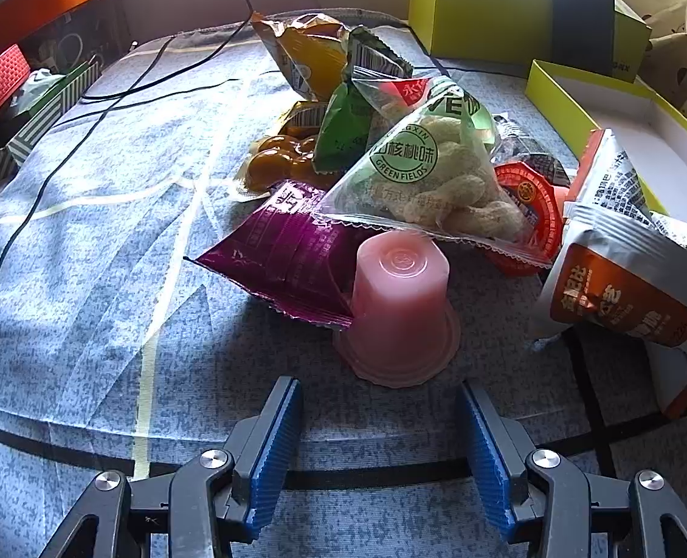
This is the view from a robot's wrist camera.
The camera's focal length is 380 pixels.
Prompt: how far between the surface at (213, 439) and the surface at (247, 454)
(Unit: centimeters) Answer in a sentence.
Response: The 3D distance between the surface at (213, 439) and the surface at (247, 454) comes to 4.5 cm.

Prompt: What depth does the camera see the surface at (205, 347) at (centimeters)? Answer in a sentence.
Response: The surface at (205, 347) sits 13.6 cm from the camera.

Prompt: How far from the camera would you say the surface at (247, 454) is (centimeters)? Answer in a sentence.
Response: The camera is separated from the surface at (247, 454) by 8.0 cm.

